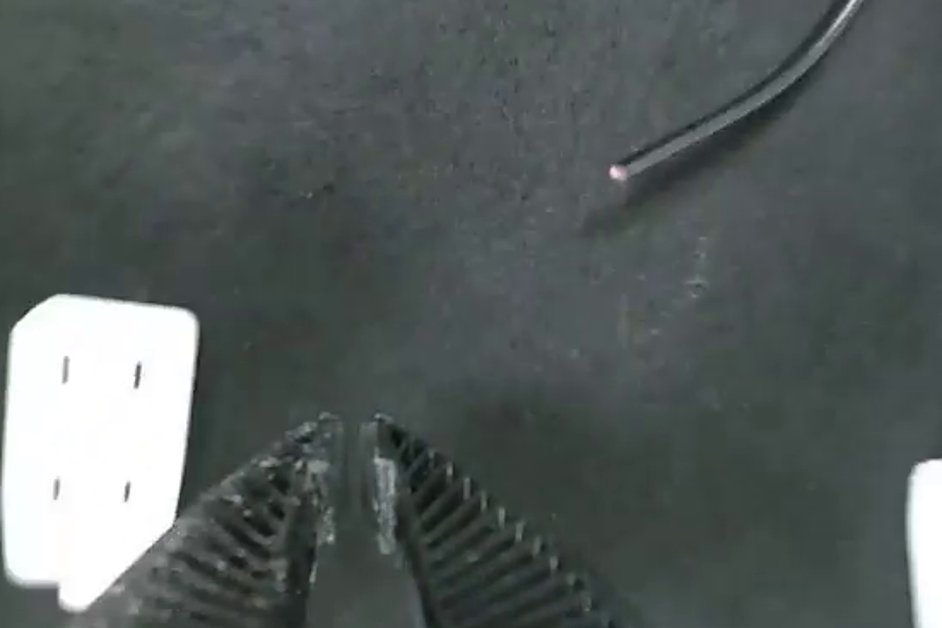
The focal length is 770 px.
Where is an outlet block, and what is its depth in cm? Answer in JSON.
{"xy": [98, 435], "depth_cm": 15.6}
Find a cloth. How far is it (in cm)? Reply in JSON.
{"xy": [479, 197], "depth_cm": 15.9}
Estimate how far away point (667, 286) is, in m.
0.166
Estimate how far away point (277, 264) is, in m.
0.157
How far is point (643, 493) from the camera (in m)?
0.173
